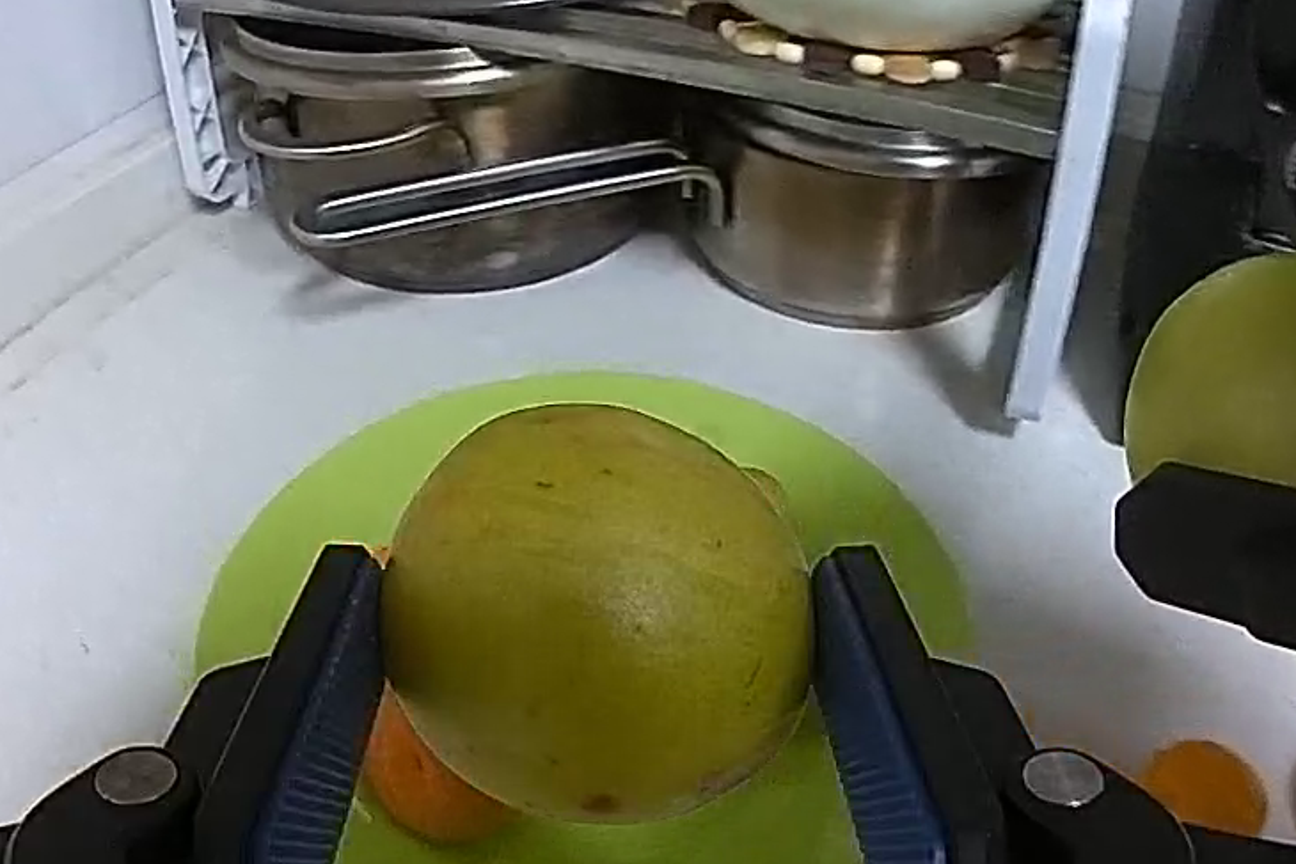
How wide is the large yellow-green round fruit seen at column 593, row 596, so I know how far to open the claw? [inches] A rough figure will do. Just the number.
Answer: 2
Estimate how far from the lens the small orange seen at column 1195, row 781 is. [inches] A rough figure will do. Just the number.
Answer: 9
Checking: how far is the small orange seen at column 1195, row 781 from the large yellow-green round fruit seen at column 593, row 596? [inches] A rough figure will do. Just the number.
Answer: 9
